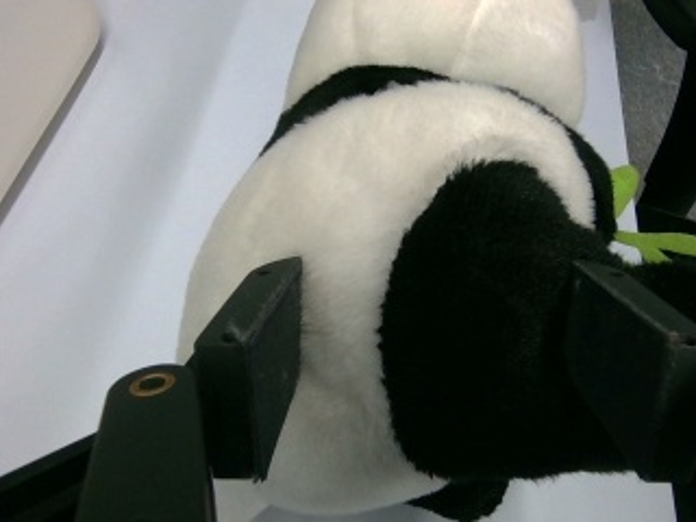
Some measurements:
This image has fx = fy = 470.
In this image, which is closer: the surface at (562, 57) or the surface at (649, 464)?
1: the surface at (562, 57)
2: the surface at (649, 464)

2: the surface at (649, 464)

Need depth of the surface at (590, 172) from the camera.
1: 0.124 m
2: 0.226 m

1: 0.124 m

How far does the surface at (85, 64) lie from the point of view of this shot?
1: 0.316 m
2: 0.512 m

1: 0.316 m

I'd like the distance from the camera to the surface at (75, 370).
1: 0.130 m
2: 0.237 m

2: 0.237 m

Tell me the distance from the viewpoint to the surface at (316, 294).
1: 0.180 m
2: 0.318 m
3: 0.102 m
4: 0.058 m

3: 0.102 m

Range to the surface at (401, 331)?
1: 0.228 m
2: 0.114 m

2: 0.114 m

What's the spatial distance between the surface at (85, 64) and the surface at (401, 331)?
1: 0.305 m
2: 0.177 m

1: 0.305 m

